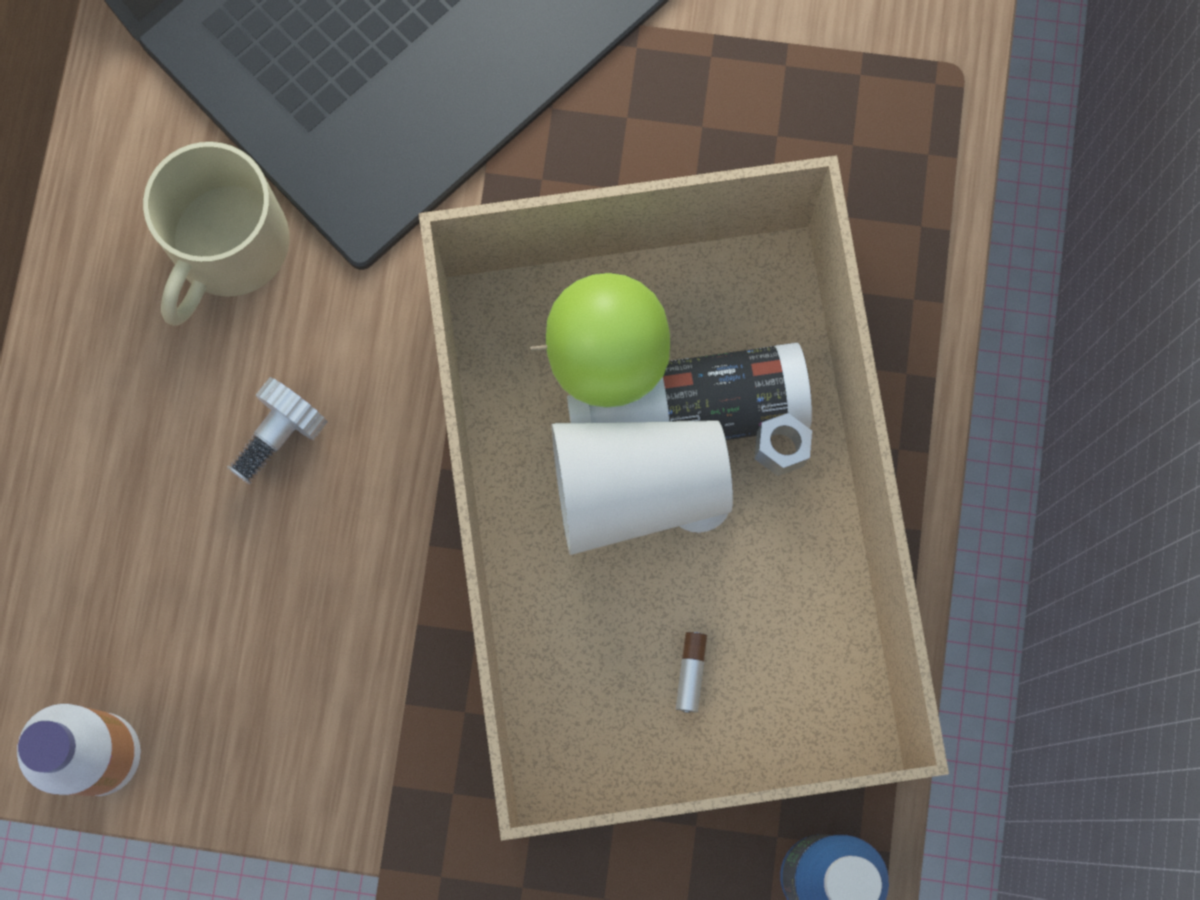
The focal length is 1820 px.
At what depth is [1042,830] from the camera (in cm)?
181.5

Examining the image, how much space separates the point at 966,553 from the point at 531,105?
0.991m

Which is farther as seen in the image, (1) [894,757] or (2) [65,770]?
(1) [894,757]

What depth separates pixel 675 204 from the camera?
3.779ft

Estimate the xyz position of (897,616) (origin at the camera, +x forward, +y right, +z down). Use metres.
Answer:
(1.108, 0.181, 0.101)

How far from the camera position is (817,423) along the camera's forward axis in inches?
47.62

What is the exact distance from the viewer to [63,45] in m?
1.654

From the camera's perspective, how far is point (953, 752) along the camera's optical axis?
2.008m

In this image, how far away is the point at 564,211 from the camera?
1134 millimetres

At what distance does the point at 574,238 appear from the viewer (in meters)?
1.189

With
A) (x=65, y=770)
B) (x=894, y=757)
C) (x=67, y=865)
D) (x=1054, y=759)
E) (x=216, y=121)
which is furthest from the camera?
(x=67, y=865)

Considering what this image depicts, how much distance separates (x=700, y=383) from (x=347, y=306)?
0.253 meters

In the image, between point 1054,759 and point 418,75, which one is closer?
point 418,75

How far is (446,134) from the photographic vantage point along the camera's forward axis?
4.083 ft

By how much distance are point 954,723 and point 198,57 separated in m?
1.162

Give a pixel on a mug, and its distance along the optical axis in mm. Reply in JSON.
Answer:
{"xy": [213, 220], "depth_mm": 1241}

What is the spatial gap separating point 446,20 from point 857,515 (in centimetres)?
44.3

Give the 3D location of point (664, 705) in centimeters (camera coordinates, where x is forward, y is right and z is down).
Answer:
(117.2, 4.2, 16.4)

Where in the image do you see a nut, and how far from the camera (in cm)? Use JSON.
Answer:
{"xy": [791, 432], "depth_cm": 115.6}
